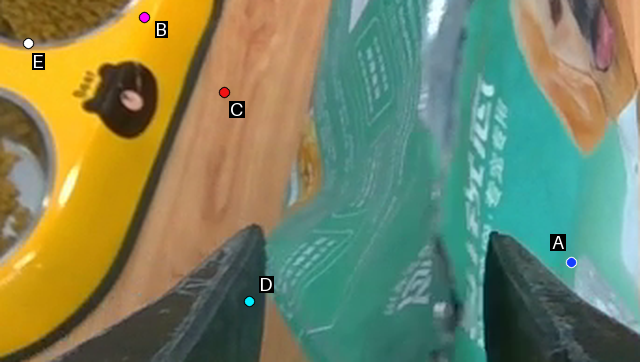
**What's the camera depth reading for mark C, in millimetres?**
559 mm

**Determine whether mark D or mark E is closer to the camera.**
mark D

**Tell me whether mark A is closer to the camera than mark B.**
yep

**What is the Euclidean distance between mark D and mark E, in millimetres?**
460 mm

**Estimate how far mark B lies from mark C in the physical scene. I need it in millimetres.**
72 mm

